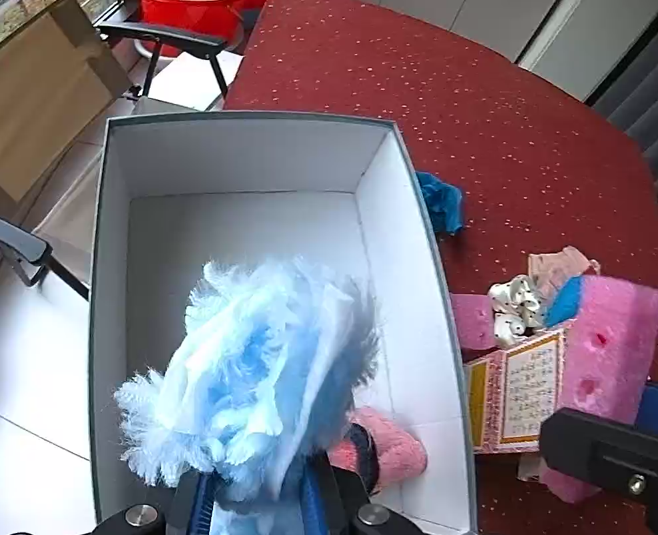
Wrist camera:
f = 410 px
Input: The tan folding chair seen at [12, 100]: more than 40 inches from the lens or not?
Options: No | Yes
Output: No
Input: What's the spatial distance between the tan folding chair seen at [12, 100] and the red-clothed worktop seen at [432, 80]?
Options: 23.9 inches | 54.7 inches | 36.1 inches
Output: 23.9 inches
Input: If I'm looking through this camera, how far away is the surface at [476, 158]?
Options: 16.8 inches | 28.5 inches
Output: 16.8 inches
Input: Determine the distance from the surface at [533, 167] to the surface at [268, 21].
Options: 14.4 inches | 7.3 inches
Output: 14.4 inches
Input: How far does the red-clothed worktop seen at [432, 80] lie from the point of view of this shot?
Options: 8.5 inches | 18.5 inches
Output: 18.5 inches
